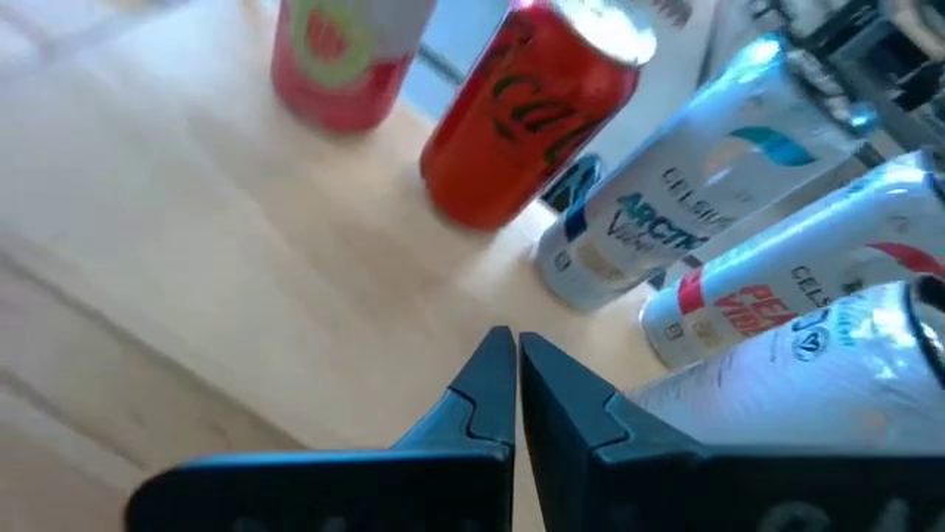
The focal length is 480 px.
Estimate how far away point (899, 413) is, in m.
0.12
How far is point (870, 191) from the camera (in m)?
0.20
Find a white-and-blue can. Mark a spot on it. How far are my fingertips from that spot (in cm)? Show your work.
Where the fingertips would meet: at (528, 349), depth ≈ 10.9 cm
White-and-blue can: at (775, 123), depth ≈ 16.9 cm
Forward = object depth - fingertip depth = 16.9 - 10.9 = 6.0 cm
Right of the fingertips ≈ 9.4 cm
Down from the fingertips ≈ -6.9 cm
Distance = sqrt(forward^2 + right^2 + down^2) = sqrt(6.0^2 + 9.4^2 + (-6.9)^2) = 13.1 cm
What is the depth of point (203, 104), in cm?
23.7
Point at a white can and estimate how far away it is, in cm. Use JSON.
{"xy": [861, 241], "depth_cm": 19.8}
